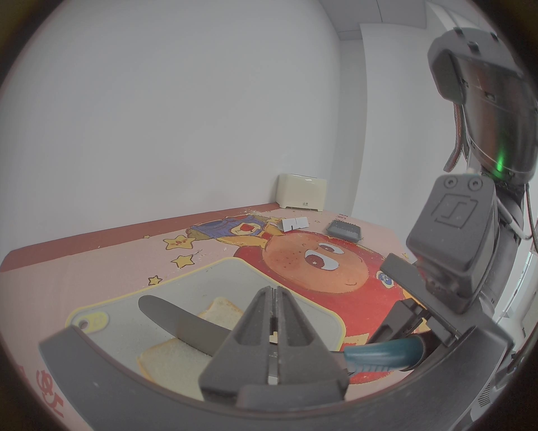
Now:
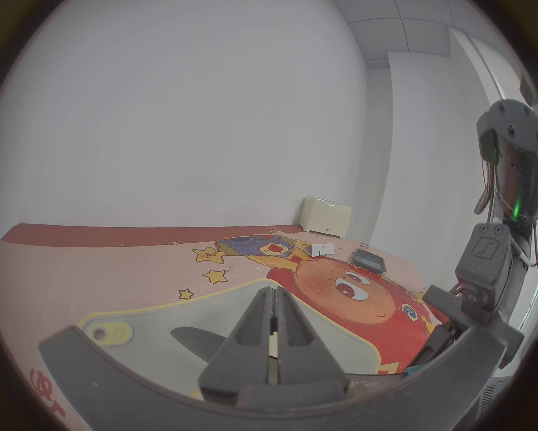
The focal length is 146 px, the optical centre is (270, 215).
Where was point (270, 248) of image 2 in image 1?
[241, 228]
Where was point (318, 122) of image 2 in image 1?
[285, 97]
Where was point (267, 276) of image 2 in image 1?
[234, 255]
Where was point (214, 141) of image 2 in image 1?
[174, 130]
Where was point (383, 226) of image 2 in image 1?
[363, 196]
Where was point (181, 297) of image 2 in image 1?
[150, 283]
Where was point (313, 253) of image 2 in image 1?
[286, 228]
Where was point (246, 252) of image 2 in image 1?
[216, 235]
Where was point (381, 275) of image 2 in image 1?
[357, 244]
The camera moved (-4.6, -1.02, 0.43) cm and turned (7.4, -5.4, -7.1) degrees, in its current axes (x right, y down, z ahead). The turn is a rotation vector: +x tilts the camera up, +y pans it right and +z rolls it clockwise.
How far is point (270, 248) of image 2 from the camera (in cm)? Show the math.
In image 1: (241, 228)
Lens distortion: small
Without the rotation = (241, 228) rotated by (-7.4, 5.4, 7.1) degrees = (252, 244)
Parallax in x = 252 − 270 = -18 px
Pixels from centre = 252 − 270 = -18 px
Depth = (focal length × move right − pixels from centre × move ahead) / parallax = (146 × (-4.6) − (-18) × 0.43) / (-18) = (-671.6 − (-7.74)) / (-18) = -663.86 / (-18) = 36.9 cm
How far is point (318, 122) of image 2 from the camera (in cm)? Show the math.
In image 1: (285, 97)
Lens distortion: too large to triangulate
Depth ≈ 66.2 cm
